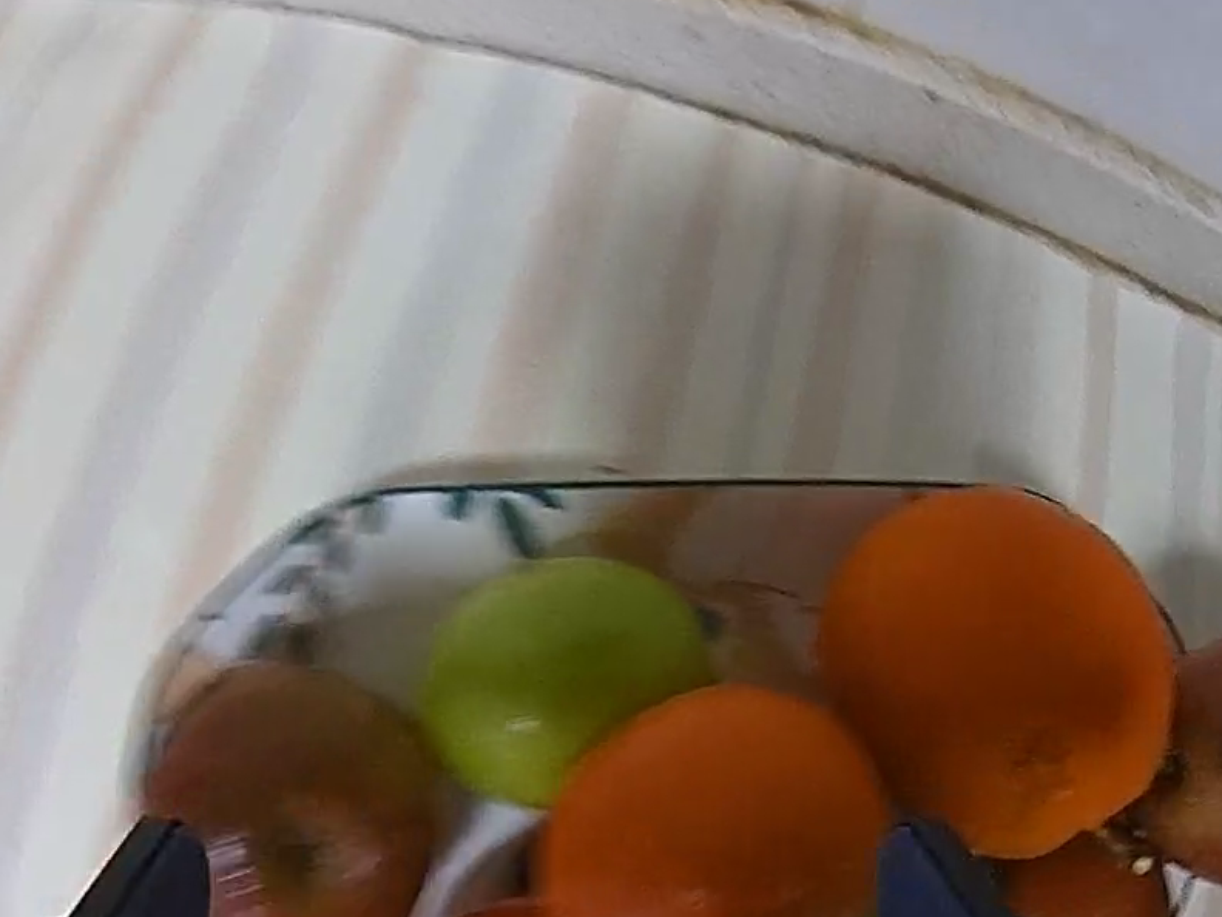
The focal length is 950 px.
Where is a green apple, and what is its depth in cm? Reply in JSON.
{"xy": [543, 659], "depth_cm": 17.5}
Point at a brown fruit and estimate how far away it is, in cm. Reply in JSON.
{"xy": [312, 792], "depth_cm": 16.0}
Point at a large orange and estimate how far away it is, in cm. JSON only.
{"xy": [997, 653], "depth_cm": 16.3}
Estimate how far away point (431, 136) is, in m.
0.26
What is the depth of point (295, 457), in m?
0.24
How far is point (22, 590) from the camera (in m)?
0.22
